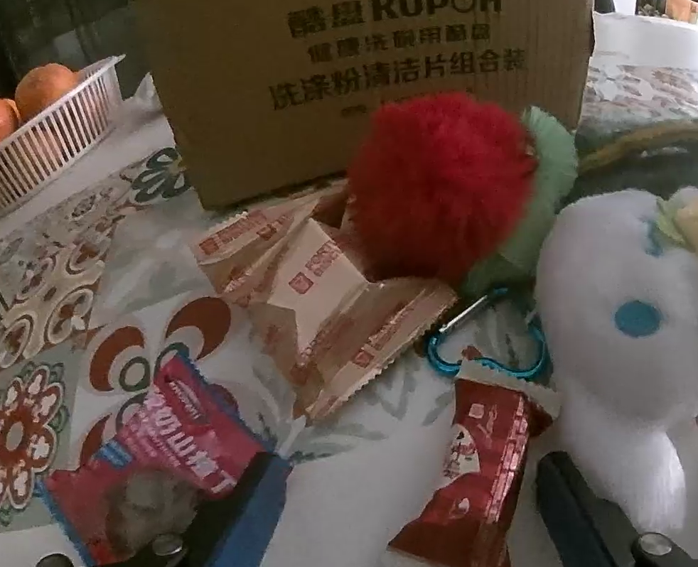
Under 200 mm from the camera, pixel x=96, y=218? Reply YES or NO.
NO

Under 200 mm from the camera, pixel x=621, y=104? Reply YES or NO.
NO

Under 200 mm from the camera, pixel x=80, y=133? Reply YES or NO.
NO

